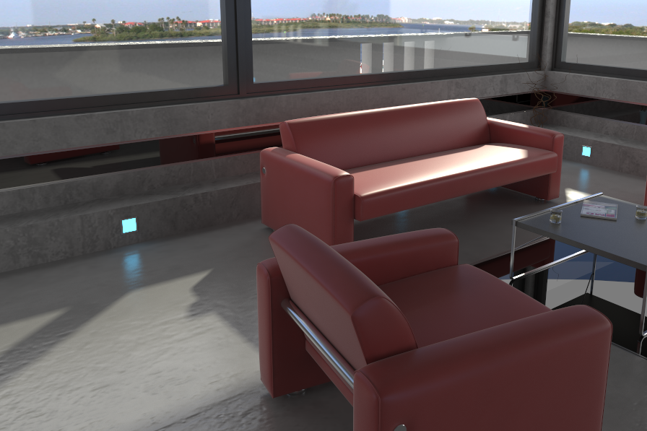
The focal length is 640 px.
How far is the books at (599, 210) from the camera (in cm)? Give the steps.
Edges: (581, 208), (617, 212)
Actual size ≈ 24.7 cm
Size in the image = √((617 - 581)² + (212 - 208)²) = 36 px
Distance = focal length × actual size / size in the image = 640 × 24.7 / 36 = 439.1 cm
